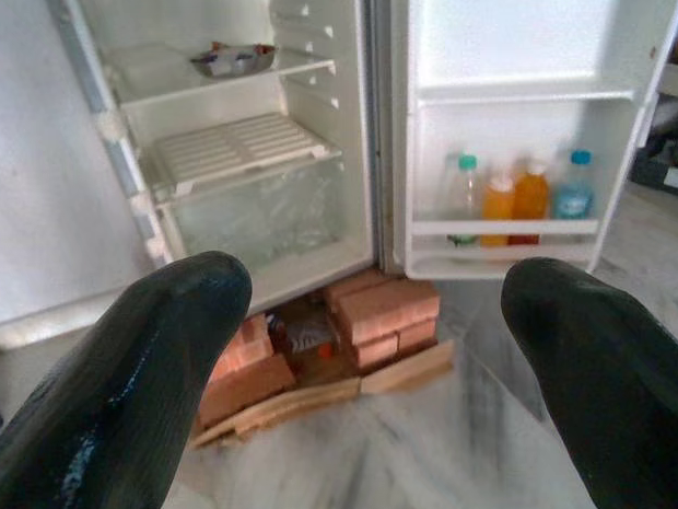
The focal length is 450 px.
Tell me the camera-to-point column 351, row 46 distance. 27.1 inches from the camera.
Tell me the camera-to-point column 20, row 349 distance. 43.3 inches from the camera.
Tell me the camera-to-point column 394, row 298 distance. 35.7 inches from the camera.
